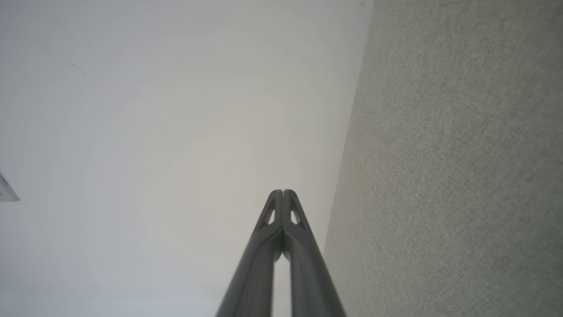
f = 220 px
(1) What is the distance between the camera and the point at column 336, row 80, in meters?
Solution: 0.515 meters from the camera.
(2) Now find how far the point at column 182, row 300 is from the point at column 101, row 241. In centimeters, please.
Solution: About 35.0 centimeters.
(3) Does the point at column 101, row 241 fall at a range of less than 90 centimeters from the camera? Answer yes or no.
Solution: yes
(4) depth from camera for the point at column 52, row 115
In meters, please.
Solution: The depth is 0.466 meters.
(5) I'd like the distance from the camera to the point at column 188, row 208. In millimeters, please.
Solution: Looks like 620 millimeters.
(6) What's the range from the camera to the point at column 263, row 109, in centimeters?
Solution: Roughly 52.3 centimeters.
